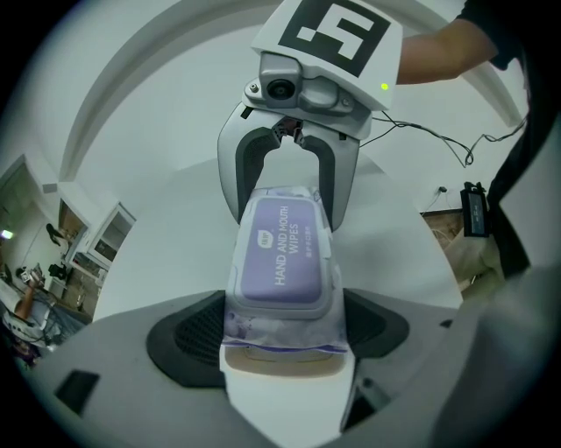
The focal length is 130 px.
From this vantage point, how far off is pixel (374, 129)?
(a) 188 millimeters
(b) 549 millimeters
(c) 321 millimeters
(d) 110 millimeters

(b)

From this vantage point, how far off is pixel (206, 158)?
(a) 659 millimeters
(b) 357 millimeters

(a)

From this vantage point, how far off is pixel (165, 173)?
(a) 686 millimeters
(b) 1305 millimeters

(a)

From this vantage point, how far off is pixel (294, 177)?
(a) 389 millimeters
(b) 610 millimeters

(a)

